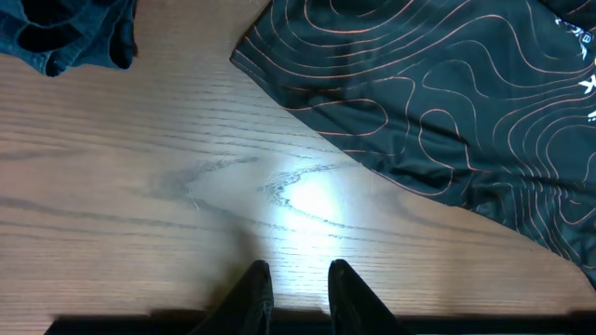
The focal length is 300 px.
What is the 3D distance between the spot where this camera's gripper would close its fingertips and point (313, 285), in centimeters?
25.6

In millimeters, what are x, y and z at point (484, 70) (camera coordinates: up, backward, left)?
(79, -243, -150)

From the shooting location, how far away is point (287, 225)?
29.7 centimetres

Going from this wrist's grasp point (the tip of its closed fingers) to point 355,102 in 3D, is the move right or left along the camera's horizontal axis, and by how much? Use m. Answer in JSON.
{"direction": "right", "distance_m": 0.046}

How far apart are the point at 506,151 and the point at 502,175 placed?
2.5 cm

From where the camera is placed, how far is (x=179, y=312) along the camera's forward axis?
13.35 inches

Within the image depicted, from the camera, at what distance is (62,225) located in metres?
0.28

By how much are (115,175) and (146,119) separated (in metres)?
0.06

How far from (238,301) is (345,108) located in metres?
0.21

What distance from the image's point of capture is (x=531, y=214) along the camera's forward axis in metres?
0.31

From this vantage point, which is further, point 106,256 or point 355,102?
point 106,256

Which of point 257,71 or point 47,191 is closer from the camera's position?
point 257,71

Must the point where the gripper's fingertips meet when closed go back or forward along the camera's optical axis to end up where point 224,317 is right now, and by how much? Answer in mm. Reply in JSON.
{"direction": "back", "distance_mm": 36}

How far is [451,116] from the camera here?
25.8cm

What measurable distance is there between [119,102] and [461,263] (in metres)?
0.37

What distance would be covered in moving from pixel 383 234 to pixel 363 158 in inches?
3.50

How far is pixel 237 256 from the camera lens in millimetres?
310

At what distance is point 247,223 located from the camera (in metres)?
0.29

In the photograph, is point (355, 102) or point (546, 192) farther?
point (546, 192)

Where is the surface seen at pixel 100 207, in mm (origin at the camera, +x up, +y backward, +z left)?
(-37, -278, 185)

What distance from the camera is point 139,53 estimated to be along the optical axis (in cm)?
22.5

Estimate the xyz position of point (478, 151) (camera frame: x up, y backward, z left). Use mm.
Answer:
(15, -273, -162)

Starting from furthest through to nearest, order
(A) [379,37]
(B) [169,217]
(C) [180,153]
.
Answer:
(B) [169,217] > (C) [180,153] > (A) [379,37]

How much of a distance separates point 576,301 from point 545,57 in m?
0.31

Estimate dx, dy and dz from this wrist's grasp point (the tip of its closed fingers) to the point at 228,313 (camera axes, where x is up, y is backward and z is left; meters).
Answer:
(0.004, 0.034, 0.014)

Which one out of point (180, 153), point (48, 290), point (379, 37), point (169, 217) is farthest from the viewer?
point (48, 290)

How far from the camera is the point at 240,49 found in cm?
22.7
